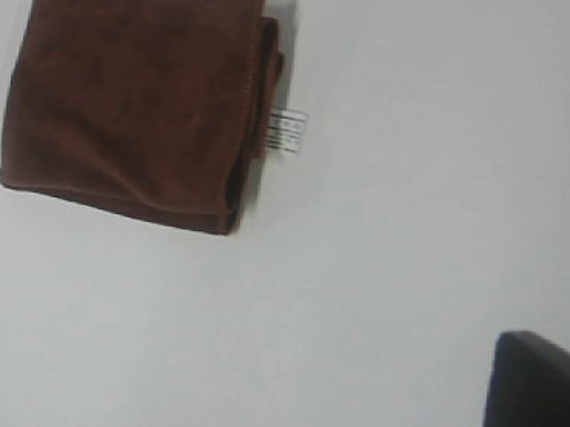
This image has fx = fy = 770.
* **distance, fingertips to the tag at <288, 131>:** 326 millimetres
